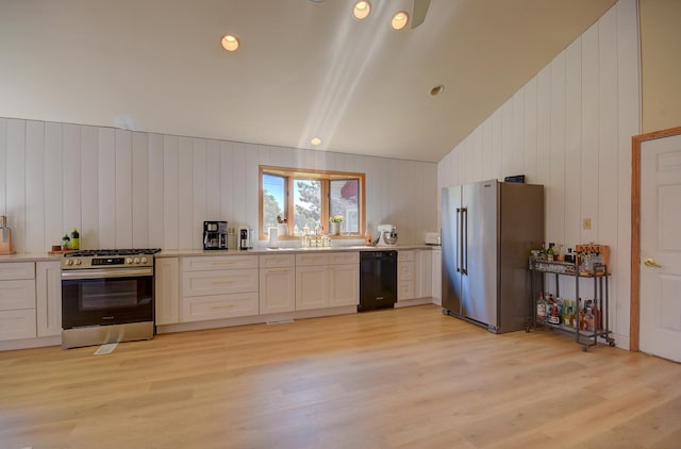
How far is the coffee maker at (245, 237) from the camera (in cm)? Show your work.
Edge pixels: (245, 227), (245, 250)
True size ~ 30.4 cm
Apparent size = 250 - 227 = 23 px
Focal length ~ 310 px
Distance = focal length * true size / apparent size = 310 * 30.4 / 23 = 409.7 cm
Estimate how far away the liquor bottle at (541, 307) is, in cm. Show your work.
Edge pixels: (541, 291), (541, 320)
True size ~ 34.5 cm
Apparent size = 320 - 291 = 29 px
Distance = focal length * true size / apparent size = 310 * 34.5 / 29 = 368.8 cm
